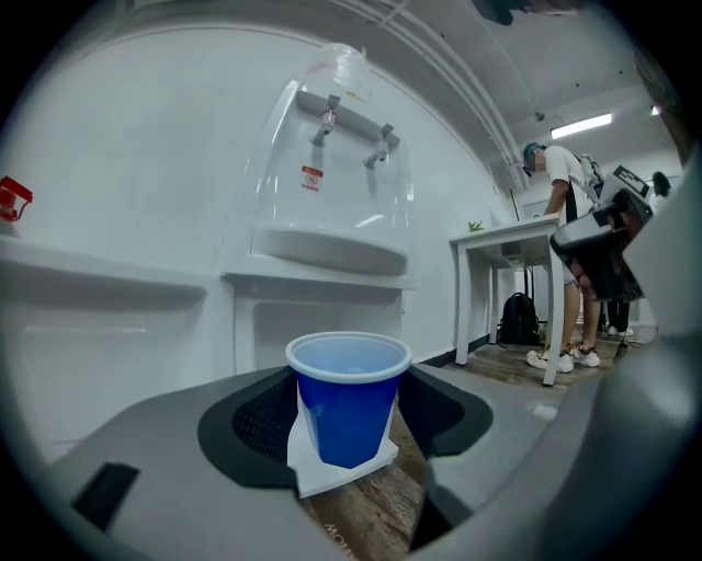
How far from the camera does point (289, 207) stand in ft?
0.69

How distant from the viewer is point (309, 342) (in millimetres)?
112

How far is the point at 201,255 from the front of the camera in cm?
33.9

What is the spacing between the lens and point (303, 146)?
0.744 ft

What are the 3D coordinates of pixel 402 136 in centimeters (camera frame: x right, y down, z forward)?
(12.4, -35.3, 31.9)

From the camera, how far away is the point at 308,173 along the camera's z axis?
0.756 ft

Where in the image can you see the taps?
(328,121)

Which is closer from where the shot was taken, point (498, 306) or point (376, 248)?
point (376, 248)

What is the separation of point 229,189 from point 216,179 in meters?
0.06

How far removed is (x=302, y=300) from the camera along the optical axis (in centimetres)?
22.4

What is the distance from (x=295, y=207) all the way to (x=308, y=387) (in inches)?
8.56

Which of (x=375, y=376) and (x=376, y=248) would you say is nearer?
(x=375, y=376)

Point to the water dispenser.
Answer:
[328, 164]

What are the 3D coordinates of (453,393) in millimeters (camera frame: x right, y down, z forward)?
(49, 54, 62)

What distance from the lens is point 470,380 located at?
7.0 cm

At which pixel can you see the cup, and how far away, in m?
(347,405), 0.078 m

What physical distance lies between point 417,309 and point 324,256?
64.4cm

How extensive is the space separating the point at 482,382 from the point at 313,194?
0.918ft

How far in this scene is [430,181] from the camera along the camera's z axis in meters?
0.88

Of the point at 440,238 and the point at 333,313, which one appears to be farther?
the point at 440,238
